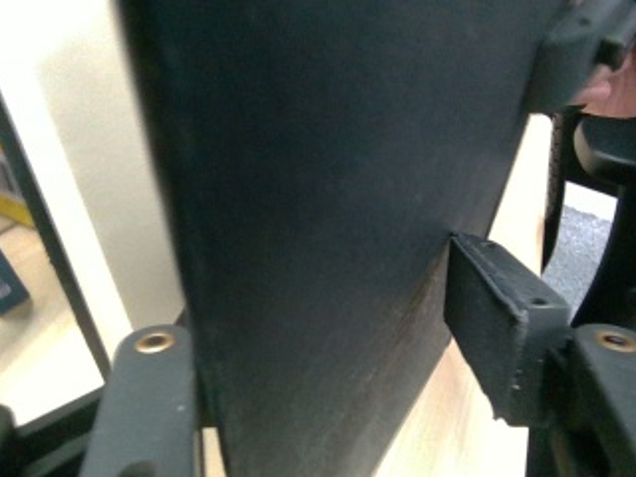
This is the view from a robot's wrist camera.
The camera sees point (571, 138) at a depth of 36.4 centimeters.
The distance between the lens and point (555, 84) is 9.7 centimeters.
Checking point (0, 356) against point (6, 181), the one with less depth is point (0, 356).
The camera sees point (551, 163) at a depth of 36.9 centimeters.
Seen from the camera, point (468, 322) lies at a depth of 9.0 centimeters.
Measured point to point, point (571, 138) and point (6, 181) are 40.7 centimeters apart.
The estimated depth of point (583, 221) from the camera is 149.9 centimeters.
